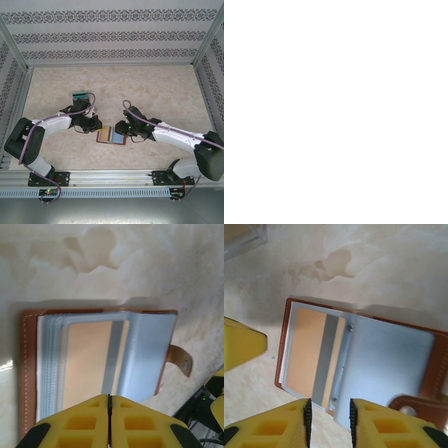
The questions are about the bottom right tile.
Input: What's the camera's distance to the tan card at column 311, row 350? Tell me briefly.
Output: 17.5 cm or so.
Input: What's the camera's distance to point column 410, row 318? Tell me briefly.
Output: 14.0 cm or so.
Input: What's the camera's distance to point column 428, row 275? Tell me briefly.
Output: 13.2 cm or so.
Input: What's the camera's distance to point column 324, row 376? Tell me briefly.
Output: 16.8 cm or so.
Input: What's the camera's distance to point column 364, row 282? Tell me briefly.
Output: 15.6 cm or so.
